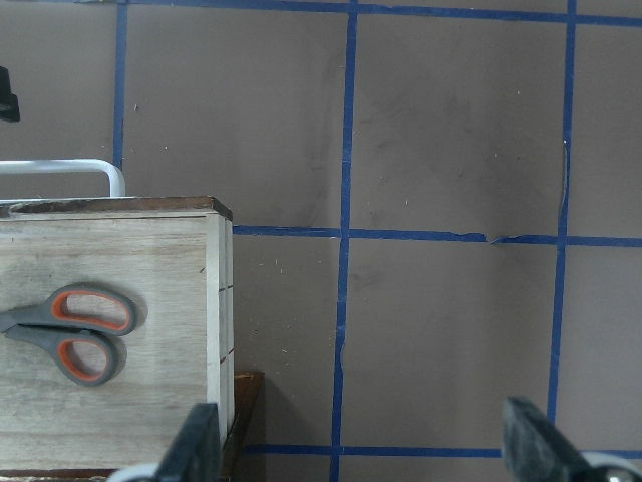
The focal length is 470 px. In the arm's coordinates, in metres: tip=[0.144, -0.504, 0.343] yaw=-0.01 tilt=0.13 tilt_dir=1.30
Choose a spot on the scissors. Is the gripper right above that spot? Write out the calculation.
Scissors: at (47, 325)
Spot straight below the gripper: (326, 304)
Offset right in the picture ~ -0.227 m
Offset up in the picture ~ 0.002 m
Picture right, in the arm's axes = (cos(yaw), sin(yaw)) = (cos(-0.01), sin(-0.01)) = (1.000, -0.010)
Picture up, in the arm's axes = (-sin(yaw), cos(yaw)) = (0.010, 1.000)
Move = offset right * picture right + offset up * picture up = -0.227 * (1.000, -0.010) + 0.002 * (0.010, 1.000) = (-0.227, 0.004) m
New position = tip + move = (0.144, -0.504) + (-0.227, 0.004) = (-0.083, -0.500) m
Distance to move = sqrt((-0.227)**2 + 0.004**2) = 0.227 m
Lined up (within 0.02 m)? 0.227 >= 0.02, so no
